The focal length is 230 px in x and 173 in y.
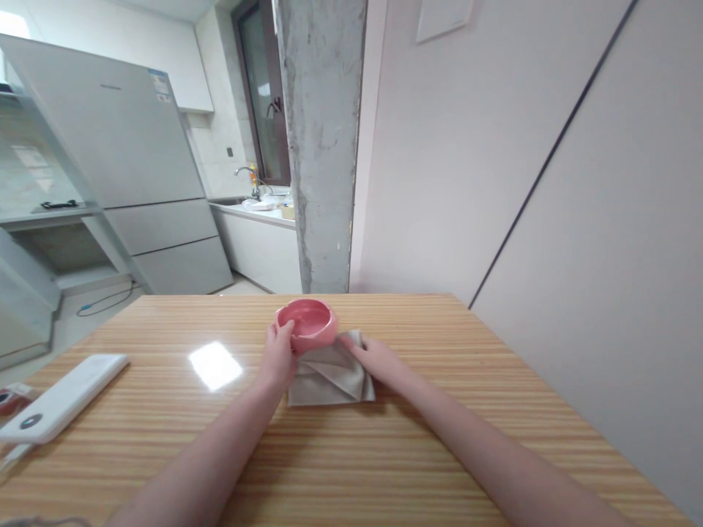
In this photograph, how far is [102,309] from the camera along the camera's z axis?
4.884 ft

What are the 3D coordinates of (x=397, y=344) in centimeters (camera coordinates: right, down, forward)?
(8.4, 20.9, 46.8)

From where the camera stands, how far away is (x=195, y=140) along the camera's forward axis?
1.880 meters

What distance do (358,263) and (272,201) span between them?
825 millimetres

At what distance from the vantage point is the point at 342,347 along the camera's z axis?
379 mm

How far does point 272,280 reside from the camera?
149.2cm

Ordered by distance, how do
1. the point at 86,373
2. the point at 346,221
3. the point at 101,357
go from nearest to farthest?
the point at 86,373 < the point at 101,357 < the point at 346,221

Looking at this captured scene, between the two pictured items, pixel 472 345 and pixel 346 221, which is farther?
pixel 346 221

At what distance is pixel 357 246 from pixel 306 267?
0.909ft

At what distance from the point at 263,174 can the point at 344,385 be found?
2153mm

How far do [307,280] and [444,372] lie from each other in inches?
27.70

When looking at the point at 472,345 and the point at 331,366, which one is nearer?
the point at 331,366

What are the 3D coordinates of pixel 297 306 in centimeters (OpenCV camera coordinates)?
(-9.7, 10.1, 39.2)

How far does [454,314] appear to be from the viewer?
1.941 ft

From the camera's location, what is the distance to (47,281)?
1.314m

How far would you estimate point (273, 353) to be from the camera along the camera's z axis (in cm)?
30.1

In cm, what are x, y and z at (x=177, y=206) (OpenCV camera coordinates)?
(-103.7, -44.6, 118.1)

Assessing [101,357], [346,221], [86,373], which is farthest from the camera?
[346,221]

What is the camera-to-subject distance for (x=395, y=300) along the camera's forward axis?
0.614 meters

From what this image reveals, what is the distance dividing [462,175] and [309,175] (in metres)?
0.411

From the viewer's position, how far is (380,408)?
0.348 m

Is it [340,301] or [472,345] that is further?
[340,301]

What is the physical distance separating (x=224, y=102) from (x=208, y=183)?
0.879 m
